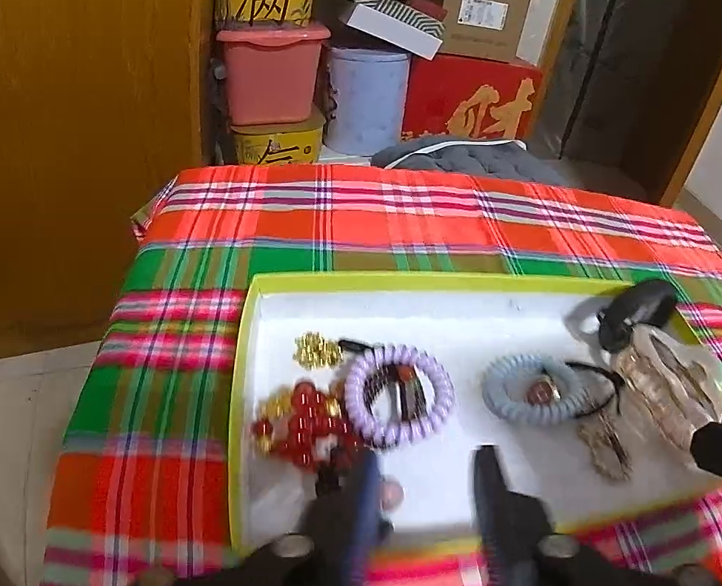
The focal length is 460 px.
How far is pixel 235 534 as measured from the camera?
5.65 inches

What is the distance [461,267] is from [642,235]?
0.231 metres

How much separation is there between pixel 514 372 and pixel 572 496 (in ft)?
0.254

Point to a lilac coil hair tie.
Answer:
(398, 405)

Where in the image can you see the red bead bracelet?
[302, 423]

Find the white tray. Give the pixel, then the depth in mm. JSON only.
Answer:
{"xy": [426, 305], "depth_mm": 269}

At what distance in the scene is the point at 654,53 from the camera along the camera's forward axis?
1.500m

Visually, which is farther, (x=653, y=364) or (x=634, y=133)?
(x=634, y=133)

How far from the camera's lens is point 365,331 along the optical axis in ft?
0.857

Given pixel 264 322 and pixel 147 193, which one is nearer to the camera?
pixel 264 322

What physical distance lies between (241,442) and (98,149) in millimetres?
621

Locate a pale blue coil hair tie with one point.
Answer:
(530, 396)

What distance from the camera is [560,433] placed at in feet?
0.714

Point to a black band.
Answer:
(639,305)

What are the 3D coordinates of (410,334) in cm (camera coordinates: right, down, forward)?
(2.9, 2.4, 26.3)

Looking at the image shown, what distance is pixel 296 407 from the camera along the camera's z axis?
0.187 metres

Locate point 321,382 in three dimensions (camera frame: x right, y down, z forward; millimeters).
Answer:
(-21, 46, 232)

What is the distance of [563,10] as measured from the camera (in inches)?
43.39

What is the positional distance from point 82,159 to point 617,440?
75.8cm

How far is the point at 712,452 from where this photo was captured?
12.1 cm

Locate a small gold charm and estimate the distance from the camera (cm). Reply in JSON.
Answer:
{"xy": [316, 348], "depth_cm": 24.5}

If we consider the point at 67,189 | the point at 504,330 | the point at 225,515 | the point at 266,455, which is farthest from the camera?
the point at 67,189

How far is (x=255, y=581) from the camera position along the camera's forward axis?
0.065 m
